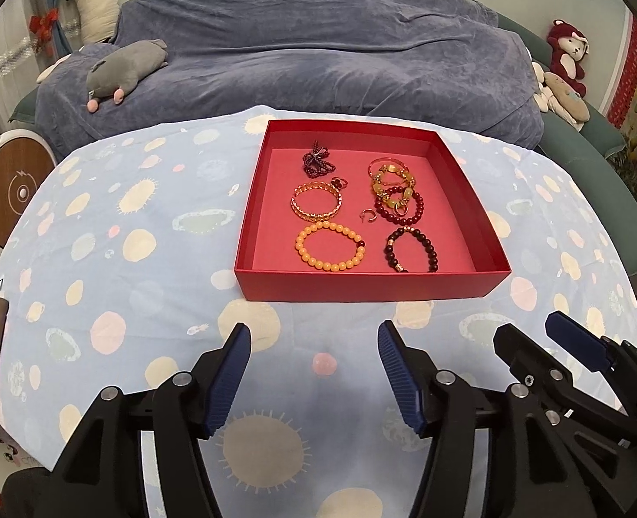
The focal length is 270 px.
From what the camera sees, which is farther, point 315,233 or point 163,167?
point 163,167

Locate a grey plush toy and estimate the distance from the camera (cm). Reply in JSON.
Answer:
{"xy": [125, 69], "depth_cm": 60.7}

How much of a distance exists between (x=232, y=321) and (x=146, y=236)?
0.506 ft

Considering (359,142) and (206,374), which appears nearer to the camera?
(206,374)

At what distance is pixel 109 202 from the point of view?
294 millimetres

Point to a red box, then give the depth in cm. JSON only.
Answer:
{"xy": [368, 287], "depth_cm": 20.8}

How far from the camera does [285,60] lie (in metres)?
0.767

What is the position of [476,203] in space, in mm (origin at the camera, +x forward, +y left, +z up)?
(255, -176, 61)

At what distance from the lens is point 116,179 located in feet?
1.059

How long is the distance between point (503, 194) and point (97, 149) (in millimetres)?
775

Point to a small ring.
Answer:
(367, 216)

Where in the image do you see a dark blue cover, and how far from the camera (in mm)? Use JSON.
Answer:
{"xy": [312, 61], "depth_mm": 766}

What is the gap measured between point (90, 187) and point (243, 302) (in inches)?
14.20

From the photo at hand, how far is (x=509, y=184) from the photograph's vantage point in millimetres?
364

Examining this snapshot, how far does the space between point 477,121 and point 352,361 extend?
1.038 metres

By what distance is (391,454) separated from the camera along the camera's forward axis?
6.32 inches

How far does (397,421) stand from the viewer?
177 millimetres

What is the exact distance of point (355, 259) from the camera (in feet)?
0.827

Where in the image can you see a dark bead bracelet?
(412, 250)

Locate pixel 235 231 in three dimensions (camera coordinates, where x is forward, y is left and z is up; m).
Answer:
(0.272, 0.088, 0.029)

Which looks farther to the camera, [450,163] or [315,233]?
[450,163]

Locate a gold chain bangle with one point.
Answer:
(315, 201)

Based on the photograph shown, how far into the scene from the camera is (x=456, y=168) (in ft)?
0.951
